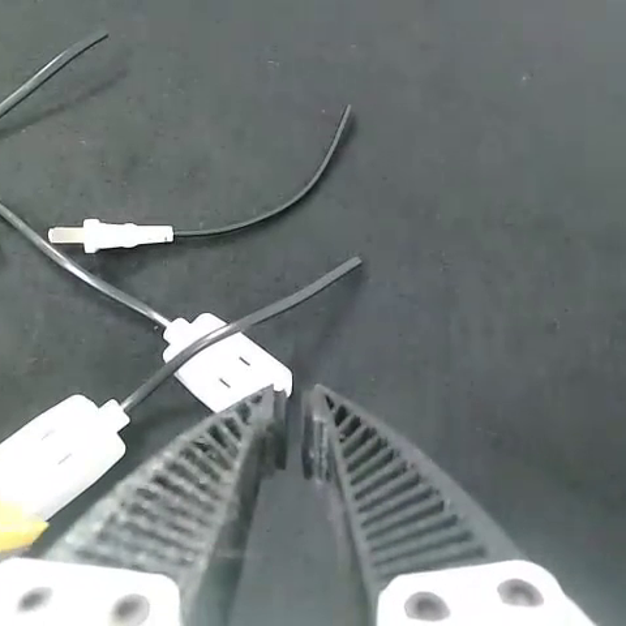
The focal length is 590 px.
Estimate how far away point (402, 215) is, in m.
0.287
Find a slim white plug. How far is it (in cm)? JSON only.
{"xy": [114, 235], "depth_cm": 26.2}
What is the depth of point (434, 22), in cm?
33.7
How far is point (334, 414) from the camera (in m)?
0.120
